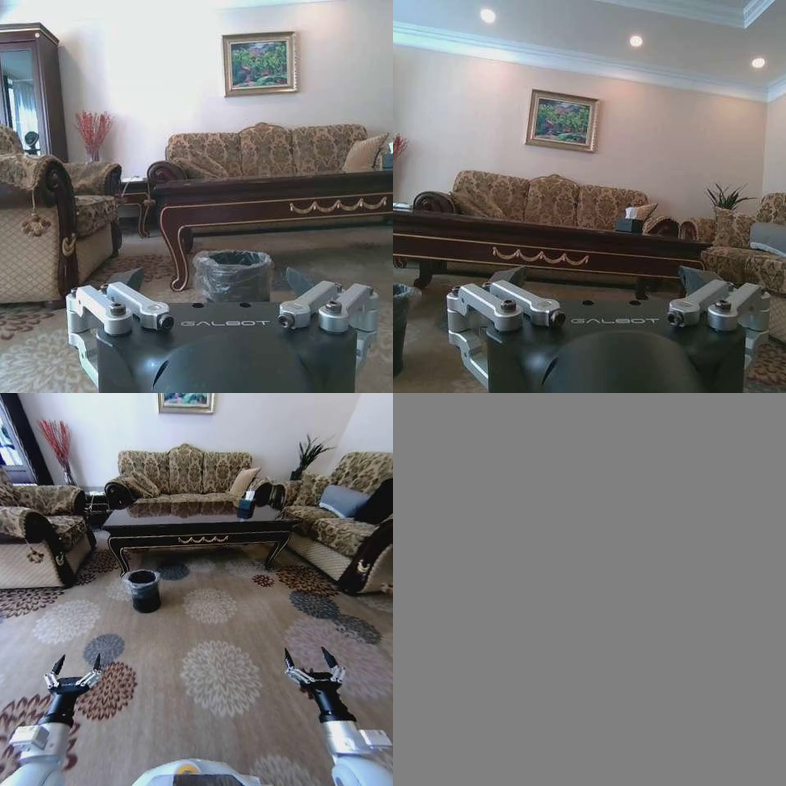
Answer this for the image: the table located at (x=518, y=242) closer to the camera than the surface at (x=480, y=179)? Yes.
Distance to the surface at (x=742, y=119) exceeds distance to the surface at (x=697, y=28) by how much? Reply in plain English. It's 0.94 m deeper.
Of the surface at (x=576, y=72) and the surface at (x=771, y=252), which has the smaller depth? Reply in plain English. The surface at (x=771, y=252), by the look of it.
Tell me the distance between the camera and the surface at (x=644, y=87). Reply in plain English. Somewhere near 3.87 m.
how far is it the surface at (x=576, y=72) to the table located at (x=518, y=242)
Reply in plain English. It comes to 2.83 m.
Can you measure the surface at (x=480, y=179) to the surface at (x=697, y=28)? Reply in plain English. roughly 2.60 m
